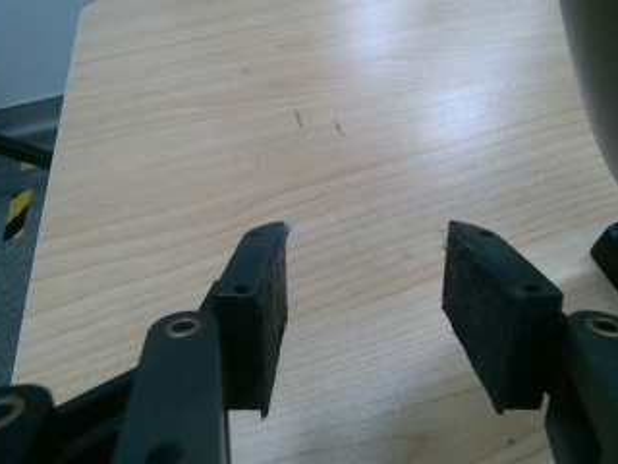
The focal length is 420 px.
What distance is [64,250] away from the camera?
211 mm

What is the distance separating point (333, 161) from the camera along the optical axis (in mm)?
234

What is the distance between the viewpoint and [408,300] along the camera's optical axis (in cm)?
17.2

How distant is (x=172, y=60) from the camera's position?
0.328 metres

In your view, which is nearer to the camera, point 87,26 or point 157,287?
point 157,287

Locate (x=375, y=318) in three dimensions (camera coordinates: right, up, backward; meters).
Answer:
(0.027, -0.035, -0.169)

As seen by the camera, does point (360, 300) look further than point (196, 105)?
No

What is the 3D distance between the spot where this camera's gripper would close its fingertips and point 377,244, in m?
0.082

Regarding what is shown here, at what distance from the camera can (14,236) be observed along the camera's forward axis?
1.080 m

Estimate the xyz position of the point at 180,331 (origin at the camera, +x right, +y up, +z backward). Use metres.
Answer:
(-0.022, -0.017, -0.071)

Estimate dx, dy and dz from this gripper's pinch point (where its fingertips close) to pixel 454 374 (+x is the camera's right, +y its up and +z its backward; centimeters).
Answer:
(3.9, -4.4, -3.7)

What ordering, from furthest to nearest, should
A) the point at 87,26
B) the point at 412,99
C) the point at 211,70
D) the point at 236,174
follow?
1. the point at 87,26
2. the point at 211,70
3. the point at 412,99
4. the point at 236,174

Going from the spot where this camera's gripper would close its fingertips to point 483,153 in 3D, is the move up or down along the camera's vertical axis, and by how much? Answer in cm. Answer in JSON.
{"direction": "up", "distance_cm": 5.0}

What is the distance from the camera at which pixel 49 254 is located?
21.0 cm

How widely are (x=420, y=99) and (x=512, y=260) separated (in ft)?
0.669

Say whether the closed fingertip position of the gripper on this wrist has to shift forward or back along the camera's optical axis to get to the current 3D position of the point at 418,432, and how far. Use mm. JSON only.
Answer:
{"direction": "forward", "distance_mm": 26}

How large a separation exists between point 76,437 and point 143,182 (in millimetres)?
193

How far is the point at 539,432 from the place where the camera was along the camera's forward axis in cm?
13.4

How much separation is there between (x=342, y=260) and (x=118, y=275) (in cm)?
10.4

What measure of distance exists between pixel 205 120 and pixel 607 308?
23.8 centimetres

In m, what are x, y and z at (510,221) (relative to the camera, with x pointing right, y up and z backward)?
(0.095, 0.005, -0.193)

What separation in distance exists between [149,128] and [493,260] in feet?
0.804

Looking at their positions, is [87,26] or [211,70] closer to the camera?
[211,70]

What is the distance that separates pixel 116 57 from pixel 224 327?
1.109ft

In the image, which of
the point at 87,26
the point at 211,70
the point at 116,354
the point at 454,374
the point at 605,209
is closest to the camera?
the point at 454,374

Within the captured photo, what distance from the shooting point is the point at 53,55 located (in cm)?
126.1

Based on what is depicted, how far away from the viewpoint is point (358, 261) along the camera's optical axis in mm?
188
